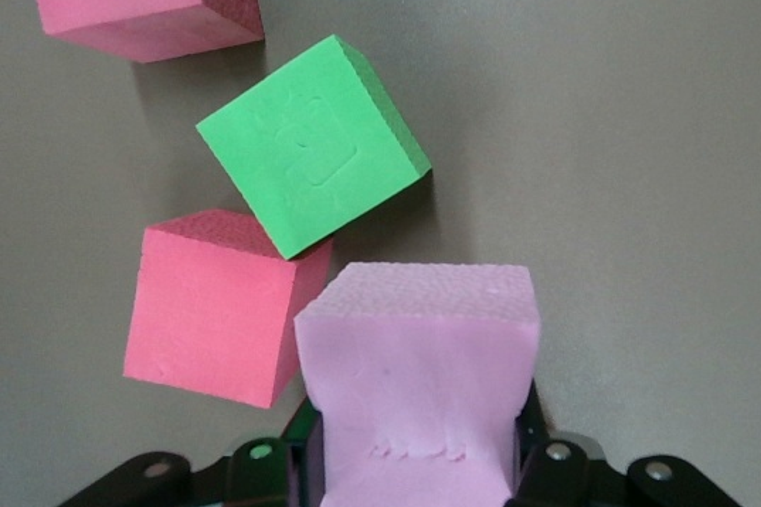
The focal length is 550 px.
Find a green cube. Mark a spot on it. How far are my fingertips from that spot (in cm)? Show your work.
Where the fingertips would meet: pixel (423, 424), depth ~ 16.4 cm
Green cube: pixel (313, 147), depth ~ 20.0 cm
Forward = object depth - fingertip depth = 20.0 - 16.4 = 3.6 cm
Right of the fingertips ~ -4.2 cm
Down from the fingertips ~ -8.7 cm
Straight-line distance = sqrt(forward**2 + right**2 + down**2) = sqrt(3.6**2 + (-4.2)**2 + (-8.7)**2) = 10.3 cm
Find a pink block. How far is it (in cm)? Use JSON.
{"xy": [418, 367], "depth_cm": 13.2}
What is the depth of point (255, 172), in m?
0.201
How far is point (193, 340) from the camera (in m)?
0.212
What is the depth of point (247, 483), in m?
0.103
